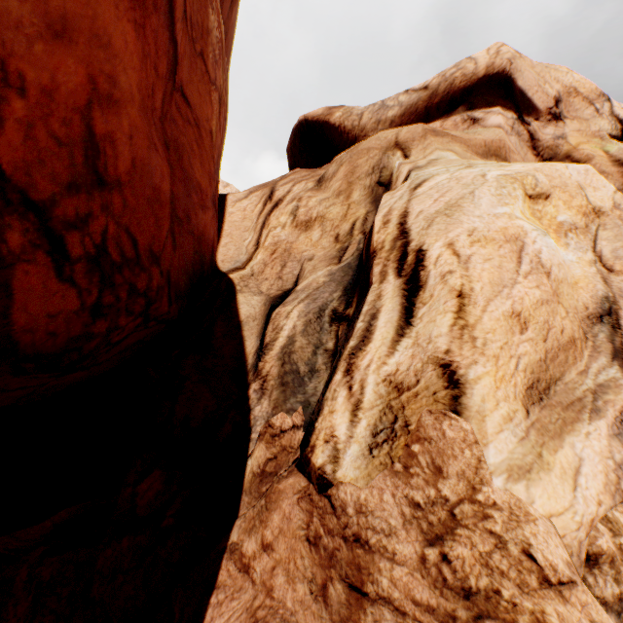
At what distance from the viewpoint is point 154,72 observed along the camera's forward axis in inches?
117

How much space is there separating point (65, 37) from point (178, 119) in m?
2.35

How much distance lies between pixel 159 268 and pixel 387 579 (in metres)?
4.09

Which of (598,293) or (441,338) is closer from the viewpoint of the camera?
(441,338)

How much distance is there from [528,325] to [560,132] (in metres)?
8.27

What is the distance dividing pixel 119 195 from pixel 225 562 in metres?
3.87

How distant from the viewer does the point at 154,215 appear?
3.69 meters

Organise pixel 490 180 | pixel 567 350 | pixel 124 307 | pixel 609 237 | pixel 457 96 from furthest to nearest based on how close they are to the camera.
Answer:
pixel 457 96, pixel 609 237, pixel 490 180, pixel 124 307, pixel 567 350

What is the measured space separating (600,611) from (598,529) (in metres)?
0.67

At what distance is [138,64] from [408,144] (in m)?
5.60

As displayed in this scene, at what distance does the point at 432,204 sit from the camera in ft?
13.0

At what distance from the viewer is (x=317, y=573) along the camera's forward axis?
2.83 m

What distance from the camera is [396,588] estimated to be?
96.0 inches

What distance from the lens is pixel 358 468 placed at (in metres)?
3.01

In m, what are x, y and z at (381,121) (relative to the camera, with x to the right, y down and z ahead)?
(2.02, -5.53, 9.05)

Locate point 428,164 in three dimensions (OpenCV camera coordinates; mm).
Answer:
(2155, -2691, 5723)

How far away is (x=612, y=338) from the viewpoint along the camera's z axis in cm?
358

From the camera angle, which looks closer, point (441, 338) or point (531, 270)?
point (441, 338)

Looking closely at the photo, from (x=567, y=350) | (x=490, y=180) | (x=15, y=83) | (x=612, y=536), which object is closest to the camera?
(x=15, y=83)

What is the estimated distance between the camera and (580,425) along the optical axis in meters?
3.05

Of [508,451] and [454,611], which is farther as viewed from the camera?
[508,451]

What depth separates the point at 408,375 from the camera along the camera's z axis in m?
3.19

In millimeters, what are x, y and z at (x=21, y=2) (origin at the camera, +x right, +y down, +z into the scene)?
(-1688, -1801, 1815)
